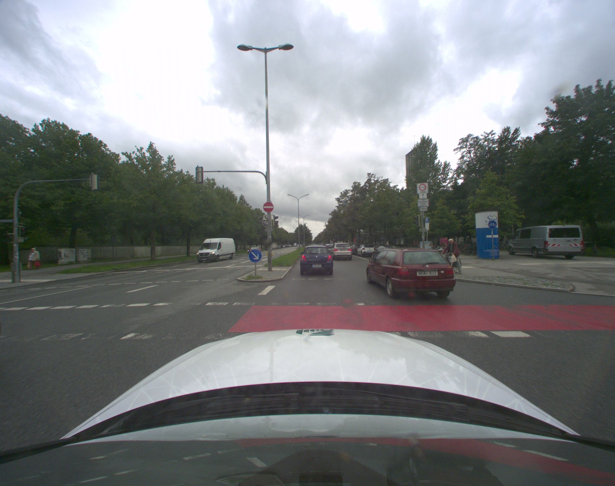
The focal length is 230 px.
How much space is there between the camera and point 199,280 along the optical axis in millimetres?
10483

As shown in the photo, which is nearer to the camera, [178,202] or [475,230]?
[475,230]

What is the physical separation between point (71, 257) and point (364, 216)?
2994 cm

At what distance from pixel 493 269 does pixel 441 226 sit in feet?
50.3

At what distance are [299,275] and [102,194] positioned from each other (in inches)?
863

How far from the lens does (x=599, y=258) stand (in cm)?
1564

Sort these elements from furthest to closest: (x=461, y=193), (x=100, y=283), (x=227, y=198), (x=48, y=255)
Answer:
(x=227, y=198), (x=461, y=193), (x=48, y=255), (x=100, y=283)

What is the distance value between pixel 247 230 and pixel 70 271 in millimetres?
32594

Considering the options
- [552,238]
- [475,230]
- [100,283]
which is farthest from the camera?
[475,230]

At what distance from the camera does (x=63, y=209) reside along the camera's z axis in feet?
68.4

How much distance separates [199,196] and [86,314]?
28.7m

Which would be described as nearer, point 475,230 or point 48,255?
point 475,230

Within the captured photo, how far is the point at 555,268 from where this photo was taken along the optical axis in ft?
38.4

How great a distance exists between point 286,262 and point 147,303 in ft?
33.1

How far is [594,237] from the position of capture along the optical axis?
22.3 meters

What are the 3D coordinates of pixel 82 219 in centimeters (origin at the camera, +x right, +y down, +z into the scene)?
(-2624, -255, 2633)

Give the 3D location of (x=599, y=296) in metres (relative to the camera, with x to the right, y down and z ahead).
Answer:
(8.16, 1.53, 6.53)

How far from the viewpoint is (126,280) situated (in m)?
12.0

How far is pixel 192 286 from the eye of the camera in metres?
8.89

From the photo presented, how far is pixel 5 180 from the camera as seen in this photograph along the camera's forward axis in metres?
19.4

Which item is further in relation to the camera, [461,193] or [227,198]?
[227,198]

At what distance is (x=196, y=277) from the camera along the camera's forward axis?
1163cm

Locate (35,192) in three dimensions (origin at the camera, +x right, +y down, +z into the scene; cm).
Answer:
(-2500, -439, 2080)
